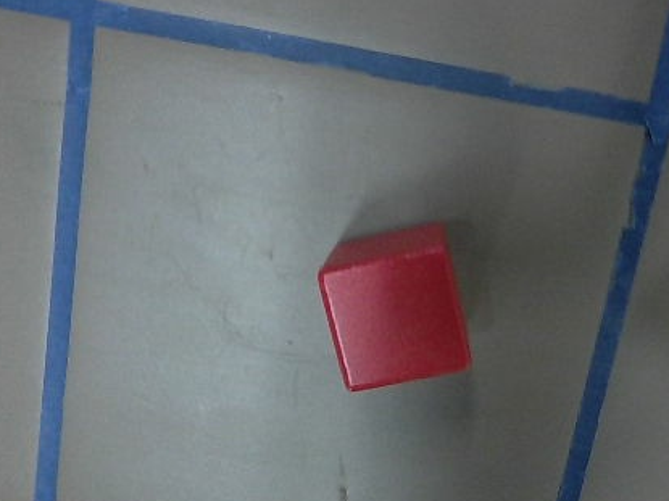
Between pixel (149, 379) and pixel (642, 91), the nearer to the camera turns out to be pixel (642, 91).
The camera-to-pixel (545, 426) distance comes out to 33 centimetres.
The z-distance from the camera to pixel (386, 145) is 31 centimetres.
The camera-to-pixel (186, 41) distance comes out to 31 centimetres.
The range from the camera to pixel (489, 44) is 30 centimetres.
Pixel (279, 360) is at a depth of 34 centimetres.
